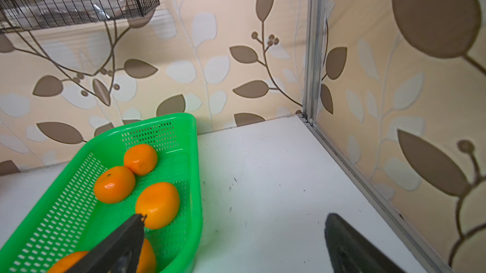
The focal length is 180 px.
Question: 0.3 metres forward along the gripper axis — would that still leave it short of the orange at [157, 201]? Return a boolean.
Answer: false

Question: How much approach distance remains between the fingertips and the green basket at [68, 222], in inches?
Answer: 6.1

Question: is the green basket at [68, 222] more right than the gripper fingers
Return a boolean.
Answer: false

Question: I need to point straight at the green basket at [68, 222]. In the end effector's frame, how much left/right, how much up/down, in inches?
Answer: left 11.7 / down 8.3

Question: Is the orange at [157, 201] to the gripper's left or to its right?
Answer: left

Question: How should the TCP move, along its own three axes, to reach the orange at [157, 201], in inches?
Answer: left 5.3 / down 7.0 / forward 6.7

